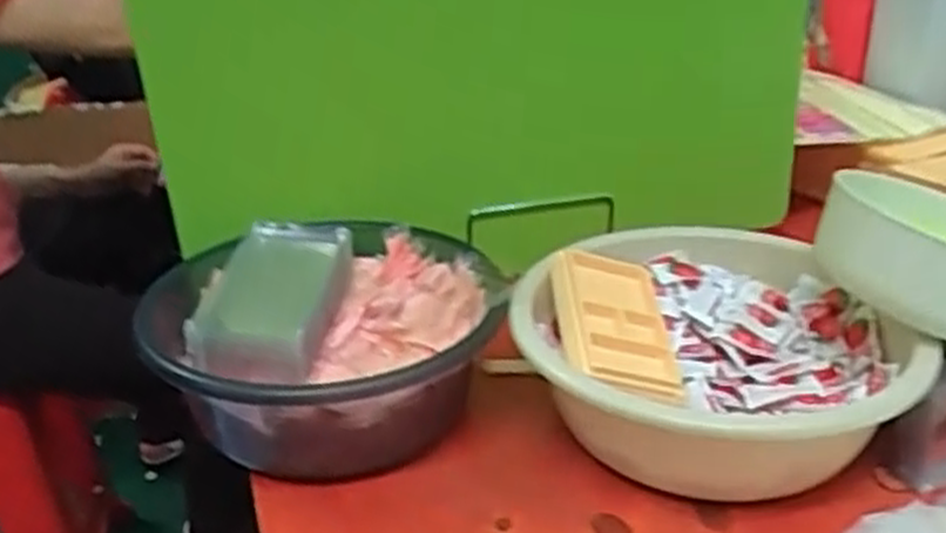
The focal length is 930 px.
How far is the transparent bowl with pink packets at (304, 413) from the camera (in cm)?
71.2
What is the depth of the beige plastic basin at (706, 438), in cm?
67.4
